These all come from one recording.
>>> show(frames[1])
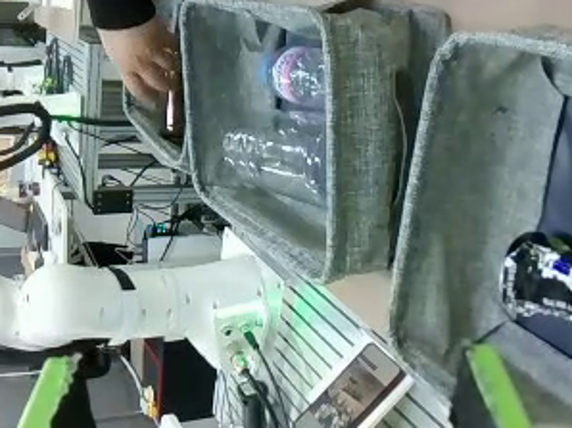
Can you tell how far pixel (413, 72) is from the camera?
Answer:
~51.8 centimetres
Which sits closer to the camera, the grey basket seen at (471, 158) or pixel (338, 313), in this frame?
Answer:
The grey basket seen at (471, 158)
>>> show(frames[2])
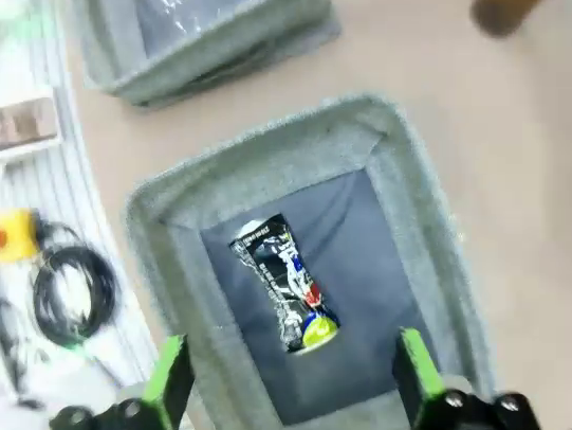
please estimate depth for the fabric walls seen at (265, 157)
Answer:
~32.6 centimetres
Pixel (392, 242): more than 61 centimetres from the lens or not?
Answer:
No
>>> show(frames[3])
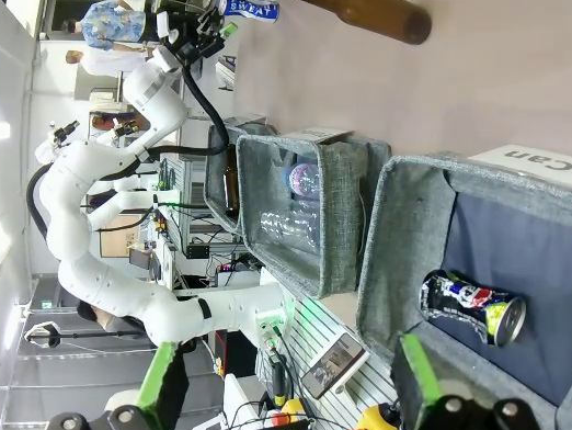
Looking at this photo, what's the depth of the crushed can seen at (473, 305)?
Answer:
~34.0 centimetres
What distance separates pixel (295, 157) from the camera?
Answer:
~72.2 centimetres
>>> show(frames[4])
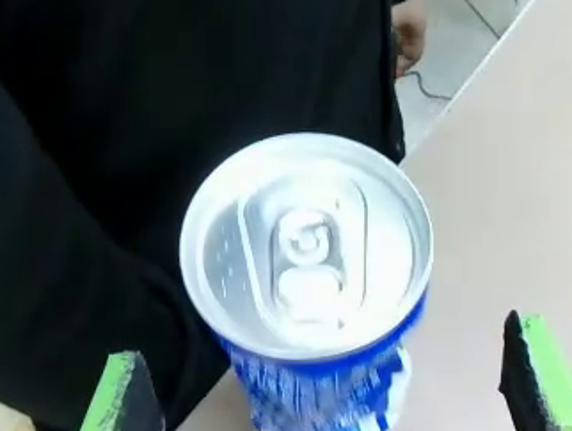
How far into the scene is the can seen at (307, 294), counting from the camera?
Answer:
~12.3 centimetres
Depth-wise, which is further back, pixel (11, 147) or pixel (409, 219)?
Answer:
Pixel (11, 147)
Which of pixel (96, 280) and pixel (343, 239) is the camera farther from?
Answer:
Pixel (96, 280)
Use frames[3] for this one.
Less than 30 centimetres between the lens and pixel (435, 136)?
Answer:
No
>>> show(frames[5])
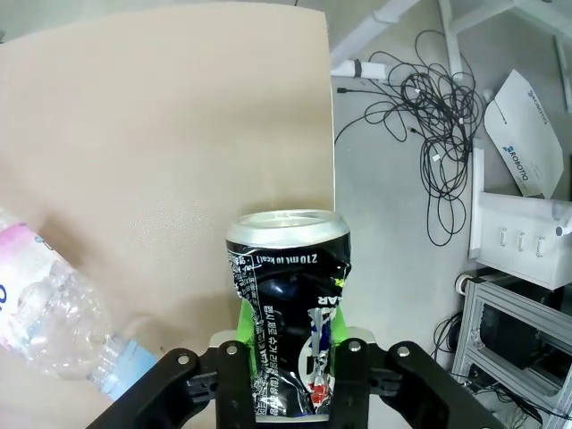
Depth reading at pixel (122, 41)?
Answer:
~13.5 centimetres
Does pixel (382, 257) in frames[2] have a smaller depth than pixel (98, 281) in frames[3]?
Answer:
Yes
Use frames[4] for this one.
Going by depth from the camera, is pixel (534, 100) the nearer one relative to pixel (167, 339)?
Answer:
No
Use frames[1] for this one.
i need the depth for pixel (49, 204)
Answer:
~274.1 centimetres
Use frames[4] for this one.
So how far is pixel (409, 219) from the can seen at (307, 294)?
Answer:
~2.6 centimetres
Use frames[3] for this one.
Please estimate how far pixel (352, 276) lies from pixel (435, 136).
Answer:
~22.0 centimetres
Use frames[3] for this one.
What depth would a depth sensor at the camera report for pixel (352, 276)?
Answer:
~53.8 centimetres
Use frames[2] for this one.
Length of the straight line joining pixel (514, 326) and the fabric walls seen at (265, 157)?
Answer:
~28.6 centimetres
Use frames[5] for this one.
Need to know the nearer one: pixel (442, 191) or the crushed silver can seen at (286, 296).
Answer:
The crushed silver can seen at (286, 296)
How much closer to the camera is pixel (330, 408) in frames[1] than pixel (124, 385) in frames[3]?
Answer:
290.9 centimetres
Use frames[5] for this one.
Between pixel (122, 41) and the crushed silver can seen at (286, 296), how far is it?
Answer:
~15.0 centimetres
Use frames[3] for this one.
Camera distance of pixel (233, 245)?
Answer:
~273.9 centimetres
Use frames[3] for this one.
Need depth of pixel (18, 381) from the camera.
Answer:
~333.7 centimetres
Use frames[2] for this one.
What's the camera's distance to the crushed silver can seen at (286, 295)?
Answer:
~29.3 centimetres
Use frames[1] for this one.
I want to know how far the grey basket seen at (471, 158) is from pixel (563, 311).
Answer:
~12.2 centimetres
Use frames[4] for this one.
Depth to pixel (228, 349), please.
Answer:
~12.5 centimetres
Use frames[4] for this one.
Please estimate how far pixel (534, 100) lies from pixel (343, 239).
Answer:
~22.4 centimetres
